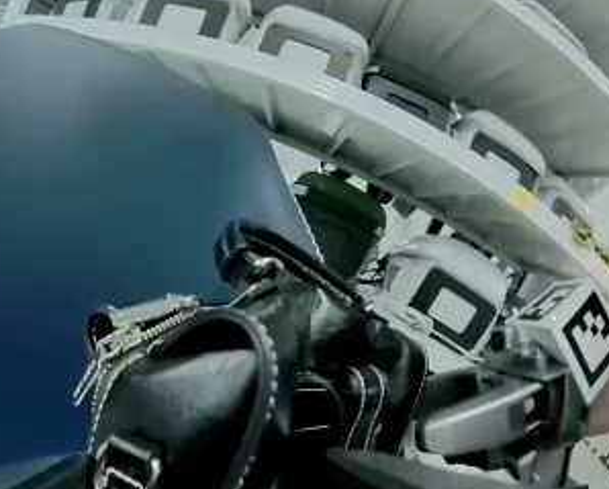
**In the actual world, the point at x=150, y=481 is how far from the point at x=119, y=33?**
845 millimetres

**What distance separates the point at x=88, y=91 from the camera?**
181 millimetres

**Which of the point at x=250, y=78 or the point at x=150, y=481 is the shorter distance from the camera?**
the point at x=150, y=481

